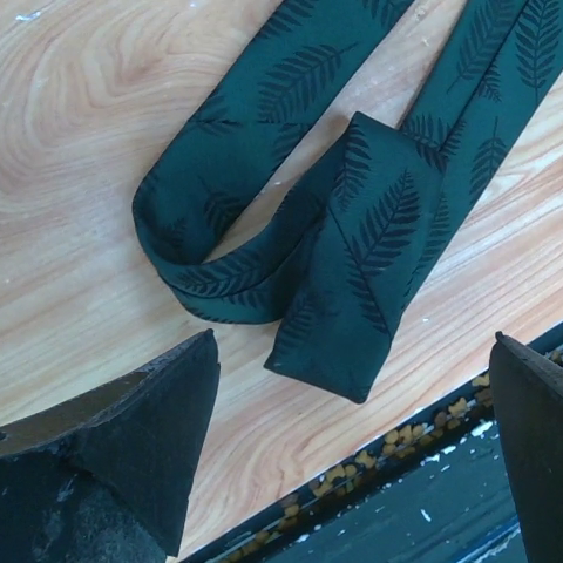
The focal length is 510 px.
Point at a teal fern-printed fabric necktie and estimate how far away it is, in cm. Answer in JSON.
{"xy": [330, 270], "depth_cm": 17.1}
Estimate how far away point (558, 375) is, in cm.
11.0
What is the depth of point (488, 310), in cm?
22.3
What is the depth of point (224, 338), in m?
0.20
